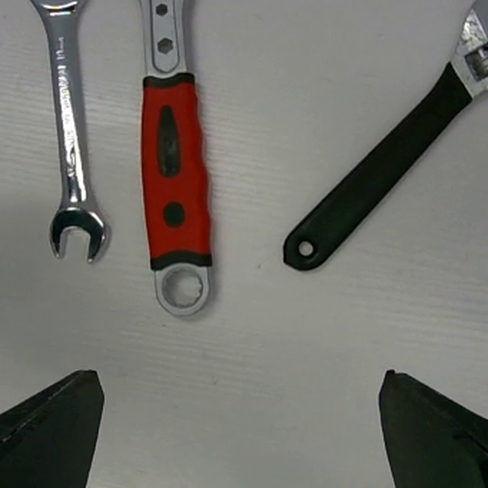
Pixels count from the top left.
Q1. What distance lies between the black-handled adjustable wrench at (414, 129) and the tips of the gripper?
A1. 21 centimetres

